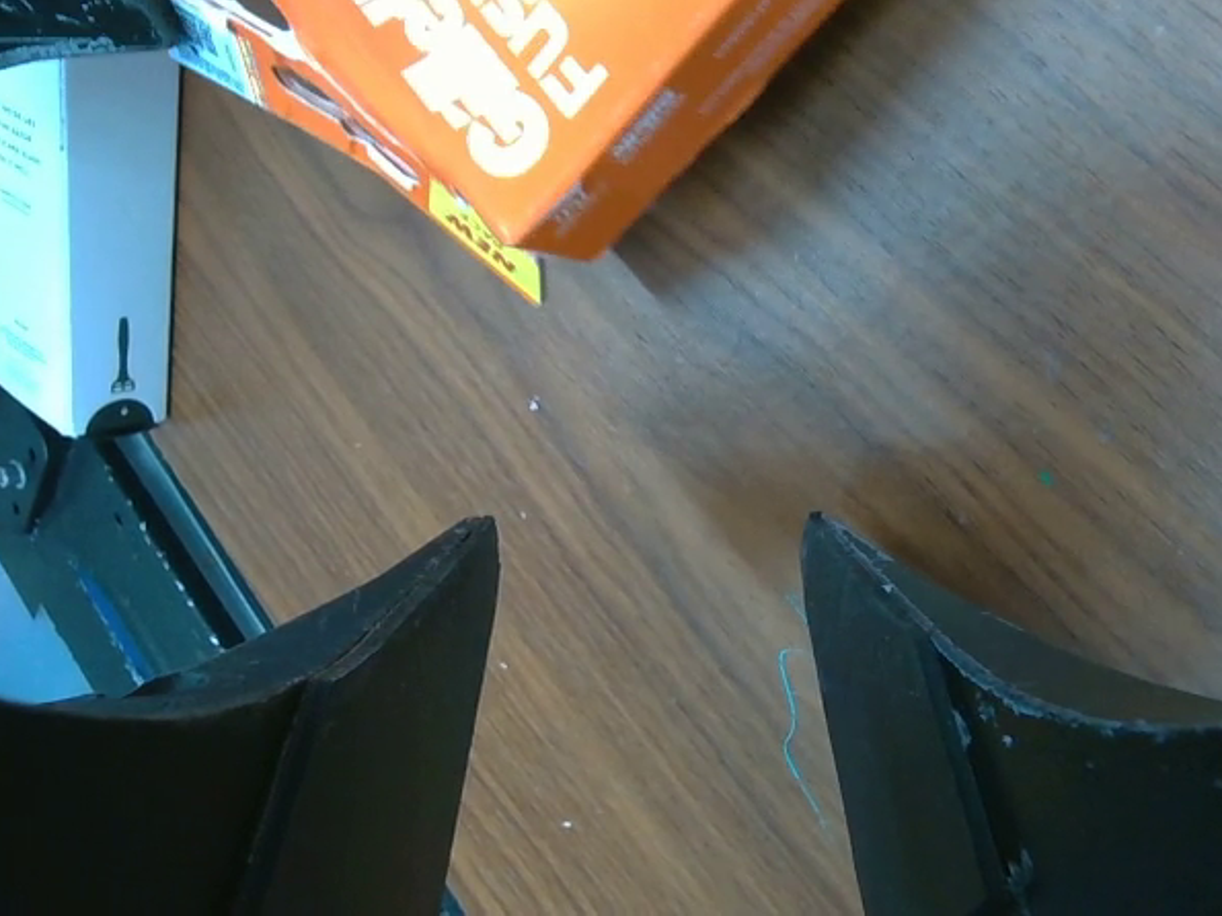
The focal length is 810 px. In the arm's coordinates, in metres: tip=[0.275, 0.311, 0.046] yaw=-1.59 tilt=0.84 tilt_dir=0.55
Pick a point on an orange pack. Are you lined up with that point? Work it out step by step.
Orange pack: at (530, 79)
Where the gripper would land if it went straight down: (731, 491)
Offset right in the picture ≈ -0.008 m
Offset up in the picture ≈ 0.077 m
Picture right, in the arm's axes = (cos(yaw), sin(yaw)) = (cos(-1.59), sin(-1.59)) = (-0.019, -1.000)
Picture up, in the arm's axes = (-sin(yaw), cos(yaw)) = (1.000, -0.019)
Move = offset right · picture right + offset up · picture up = -0.008 · (-0.019, -1.000) + 0.077 · (1.000, -0.019) = (0.077, 0.007) m
Target = tip + move = (0.275, 0.311) + (0.077, 0.007) = (0.352, 0.318) m
Distance to move = √(0.077² + 0.007²) = 0.077 m
Lined up (within 0.02 m)? 0.077 ≥ 0.02, so no
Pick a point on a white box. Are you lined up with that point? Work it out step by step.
White box: at (79, 134)
Where the gripper would land if it went straight down: (731, 491)
Offset right in the picture ≈ -0.199 m
Offset up in the picture ≈ 0.089 m
Picture right, in the arm's axes = (cos(yaw), sin(yaw)) = (cos(-1.59), sin(-1.59)) = (-0.019, -1.000)
Picture up, in the arm's axes = (-sin(yaw), cos(yaw)) = (1.000, -0.019)
Move = offset right · picture right + offset up · picture up = -0.199 · (-0.019, -1.000) + 0.089 · (1.000, -0.019) = (0.093, 0.197) m
Target = tip + move = (0.275, 0.311) + (0.093, 0.197) = (0.368, 0.508) m
Distance to move = √(0.093² + 0.197²) = 0.218 m
Lined up (within 0.02 m)? 0.218 ≥ 0.02, so no
